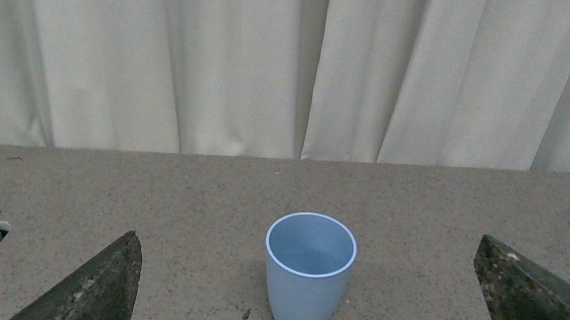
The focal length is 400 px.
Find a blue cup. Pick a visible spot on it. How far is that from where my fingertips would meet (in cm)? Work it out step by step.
Where the fingertips would meet: at (303, 257), depth ≈ 10.2 cm
Blue cup: at (310, 247), depth ≈ 39.9 cm
Forward = object depth - fingertip depth = 39.9 - 10.2 = 29.7 cm
Right of the fingertips ≈ 3.3 cm
Down from the fingertips ≈ 5.2 cm
Distance = √(forward² + right² + down²) = √(29.7² + 3.3² + 5.2²) = 30.3 cm
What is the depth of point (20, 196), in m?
0.550
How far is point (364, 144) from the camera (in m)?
0.662
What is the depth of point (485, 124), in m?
0.633
